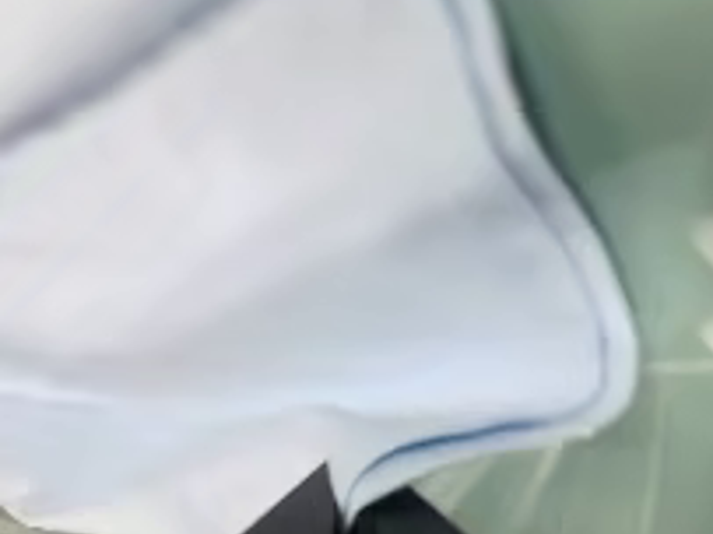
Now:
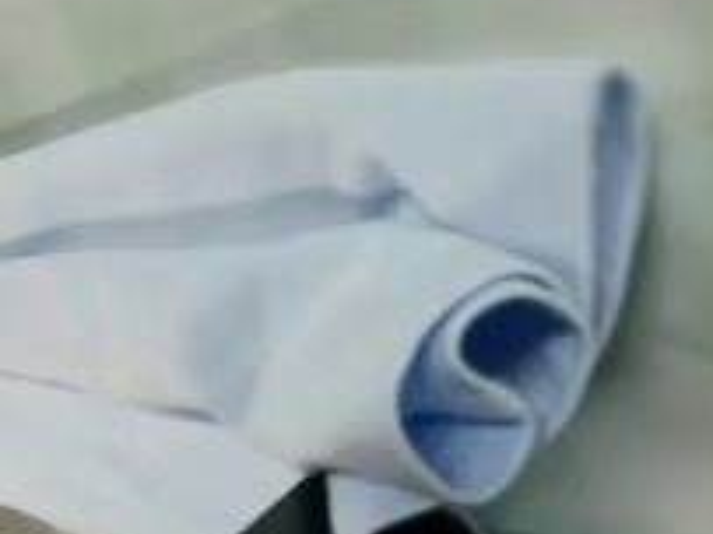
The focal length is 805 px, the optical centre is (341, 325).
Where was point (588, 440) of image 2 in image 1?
out of view
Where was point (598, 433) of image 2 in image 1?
out of view
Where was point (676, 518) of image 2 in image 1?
out of view
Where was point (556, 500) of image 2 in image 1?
out of view
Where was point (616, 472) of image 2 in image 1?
out of view
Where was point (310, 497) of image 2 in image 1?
on the gripper
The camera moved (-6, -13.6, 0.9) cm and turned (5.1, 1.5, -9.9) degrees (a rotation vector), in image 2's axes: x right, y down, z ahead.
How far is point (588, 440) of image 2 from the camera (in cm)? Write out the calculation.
Match in image 1: out of view, so can't triangulate
Depth by eye ≈ 16.1 cm
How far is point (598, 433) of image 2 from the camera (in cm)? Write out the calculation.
Match in image 1: out of view, so can't triangulate
Depth by eye ≈ 15.9 cm
